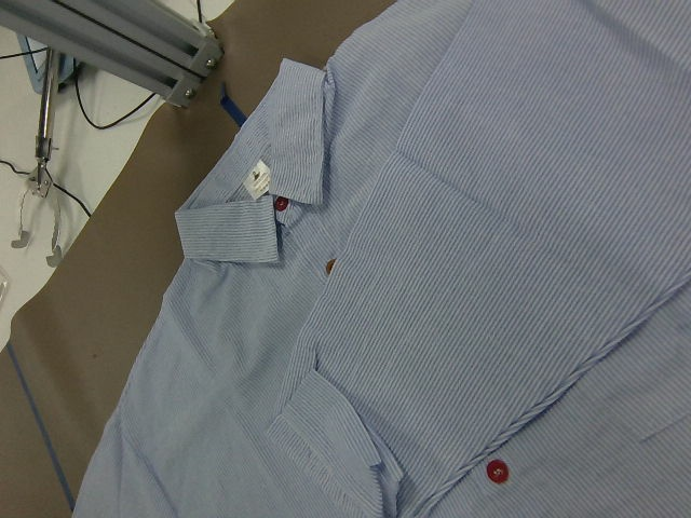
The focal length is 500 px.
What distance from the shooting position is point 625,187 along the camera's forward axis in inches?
10.70

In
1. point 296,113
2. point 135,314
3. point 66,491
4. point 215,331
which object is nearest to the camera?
point 296,113

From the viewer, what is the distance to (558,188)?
0.29 meters

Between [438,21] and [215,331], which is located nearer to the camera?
[438,21]

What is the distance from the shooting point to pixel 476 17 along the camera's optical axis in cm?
32.2

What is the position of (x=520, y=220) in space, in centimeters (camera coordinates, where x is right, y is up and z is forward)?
(10.5, 2.2, 30.0)

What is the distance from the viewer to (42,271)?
739mm

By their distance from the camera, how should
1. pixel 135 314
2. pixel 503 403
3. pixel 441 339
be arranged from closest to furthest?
pixel 503 403
pixel 441 339
pixel 135 314

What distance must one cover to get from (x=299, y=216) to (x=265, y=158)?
62mm

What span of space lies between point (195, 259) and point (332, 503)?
0.23 metres

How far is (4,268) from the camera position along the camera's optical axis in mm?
792

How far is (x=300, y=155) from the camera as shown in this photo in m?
0.38

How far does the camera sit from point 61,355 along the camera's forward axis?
531 millimetres

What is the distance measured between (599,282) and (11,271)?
837 mm

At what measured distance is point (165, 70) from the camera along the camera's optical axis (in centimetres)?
41.3

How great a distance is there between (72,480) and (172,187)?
31.9cm

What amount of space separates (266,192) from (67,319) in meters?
0.29

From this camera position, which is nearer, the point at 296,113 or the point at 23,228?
the point at 296,113

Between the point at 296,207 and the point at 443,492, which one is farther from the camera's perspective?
the point at 296,207

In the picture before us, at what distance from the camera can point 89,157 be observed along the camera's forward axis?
0.71m

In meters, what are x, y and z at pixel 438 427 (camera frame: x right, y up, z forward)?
(0.058, -0.107, 0.314)

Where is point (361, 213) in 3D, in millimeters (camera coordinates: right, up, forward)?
(10, 32, 355)

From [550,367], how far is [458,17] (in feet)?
0.75
